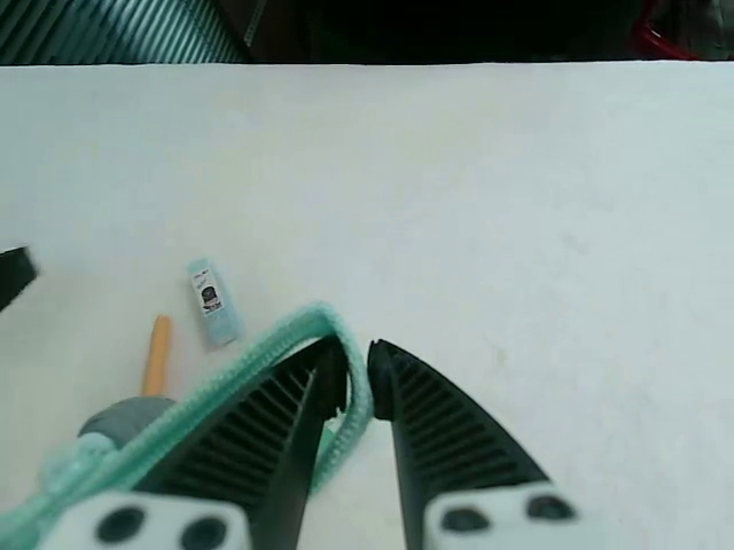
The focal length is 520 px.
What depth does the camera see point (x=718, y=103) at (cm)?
32.6 centimetres
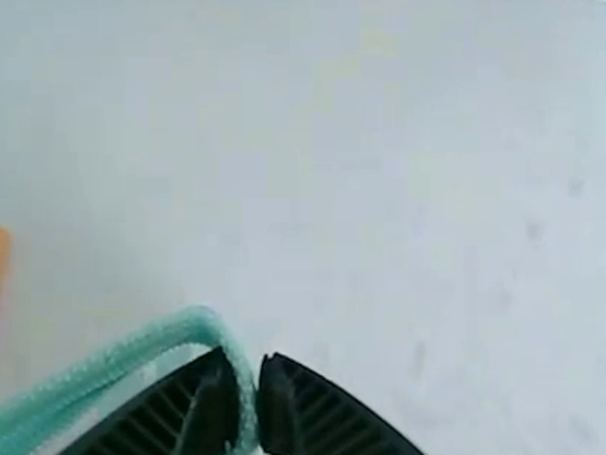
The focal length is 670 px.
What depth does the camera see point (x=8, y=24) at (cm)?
39.0 centimetres
